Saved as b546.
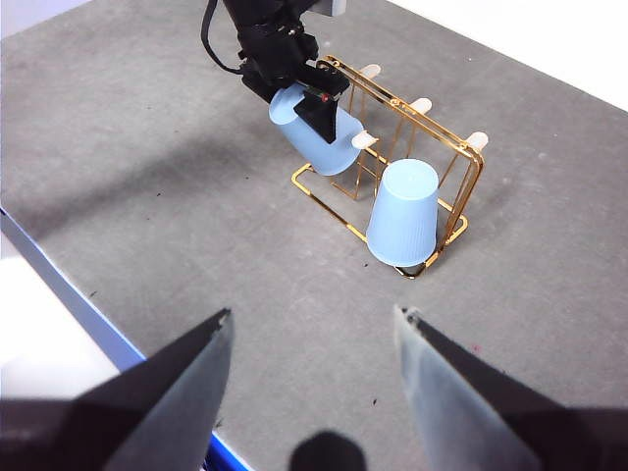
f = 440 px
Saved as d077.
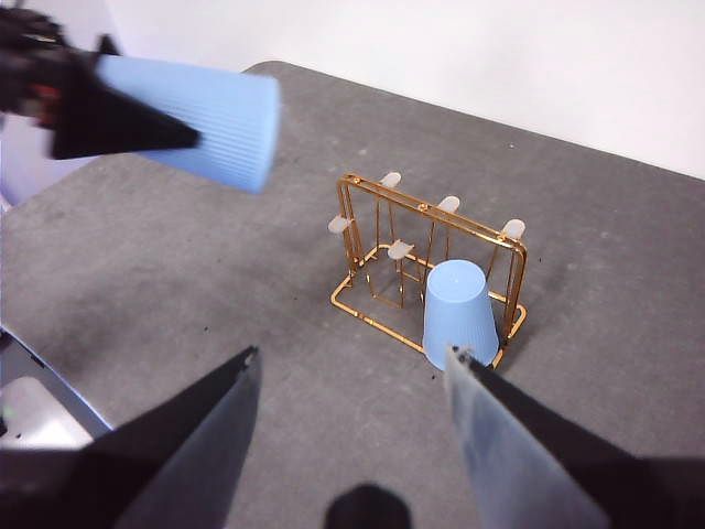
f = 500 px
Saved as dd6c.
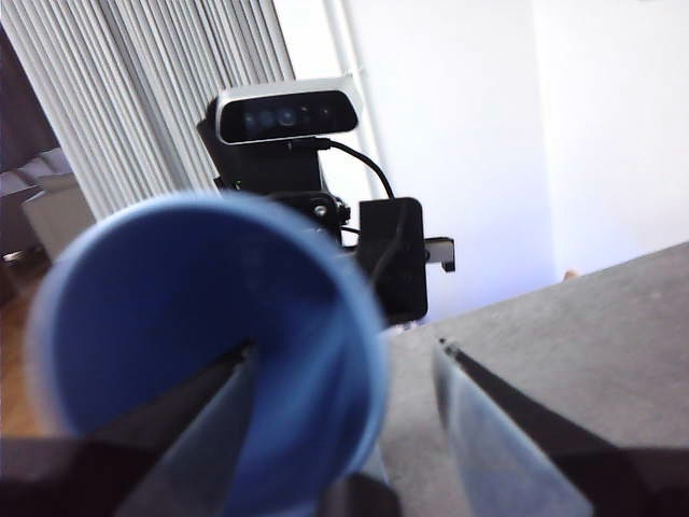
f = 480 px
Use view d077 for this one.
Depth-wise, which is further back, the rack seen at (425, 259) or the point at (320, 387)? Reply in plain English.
Probably the rack seen at (425, 259).
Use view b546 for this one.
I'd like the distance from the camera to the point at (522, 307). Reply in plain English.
It's roughly 527 millimetres from the lens.
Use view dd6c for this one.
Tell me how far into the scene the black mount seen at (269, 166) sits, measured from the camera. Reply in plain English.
It's roughly 259 millimetres from the lens.
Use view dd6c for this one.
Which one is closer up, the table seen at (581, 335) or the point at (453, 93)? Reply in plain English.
Closer: the table seen at (581, 335)
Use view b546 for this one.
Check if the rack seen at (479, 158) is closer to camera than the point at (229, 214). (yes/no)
Yes
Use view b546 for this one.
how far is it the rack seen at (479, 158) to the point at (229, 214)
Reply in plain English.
The distance is about 326 millimetres.
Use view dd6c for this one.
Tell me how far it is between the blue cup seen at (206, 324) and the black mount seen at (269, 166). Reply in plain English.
It's about 122 millimetres.
